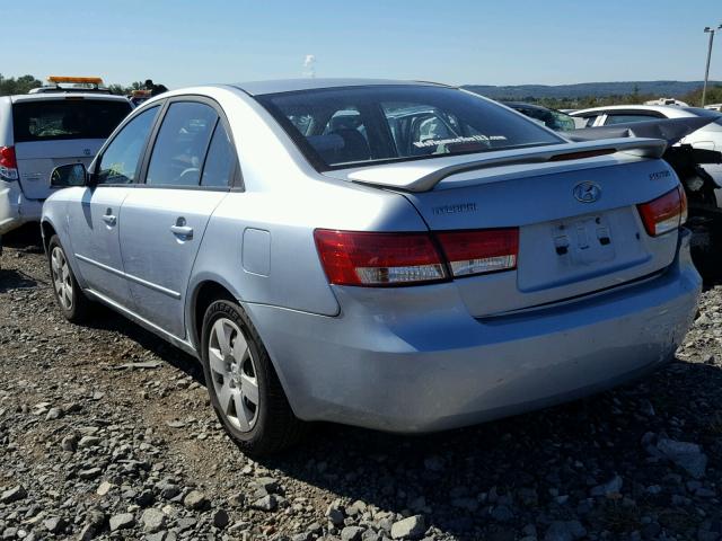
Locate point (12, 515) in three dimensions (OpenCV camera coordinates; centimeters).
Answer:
(-134, 94, 298)

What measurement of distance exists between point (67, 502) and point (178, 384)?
1285mm

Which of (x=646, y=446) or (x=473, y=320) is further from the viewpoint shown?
(x=646, y=446)

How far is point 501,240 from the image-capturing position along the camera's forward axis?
2.59 m

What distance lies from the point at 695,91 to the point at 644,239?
69159 mm

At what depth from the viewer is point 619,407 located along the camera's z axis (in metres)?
3.53

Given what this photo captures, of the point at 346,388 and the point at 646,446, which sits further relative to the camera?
the point at 646,446

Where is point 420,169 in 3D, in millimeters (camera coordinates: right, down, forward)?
(199, -339, 2613)

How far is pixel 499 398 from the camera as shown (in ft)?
8.68

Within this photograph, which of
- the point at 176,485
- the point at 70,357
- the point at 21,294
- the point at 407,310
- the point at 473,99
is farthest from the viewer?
the point at 21,294

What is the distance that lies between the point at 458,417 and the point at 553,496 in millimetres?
544

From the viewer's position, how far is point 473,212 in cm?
258

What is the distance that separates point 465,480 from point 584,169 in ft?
4.14

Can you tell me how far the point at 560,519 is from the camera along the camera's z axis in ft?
8.94

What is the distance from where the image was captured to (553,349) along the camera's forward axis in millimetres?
2648

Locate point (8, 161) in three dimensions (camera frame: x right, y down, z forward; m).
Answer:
(-3.78, -1.17, 8.35)

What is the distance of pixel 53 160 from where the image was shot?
8531 mm

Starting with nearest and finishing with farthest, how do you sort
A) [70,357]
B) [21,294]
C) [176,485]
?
[176,485]
[70,357]
[21,294]

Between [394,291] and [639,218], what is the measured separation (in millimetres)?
1049

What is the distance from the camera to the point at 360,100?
142 inches

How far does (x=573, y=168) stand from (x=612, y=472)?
1183 millimetres

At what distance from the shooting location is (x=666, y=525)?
2666mm
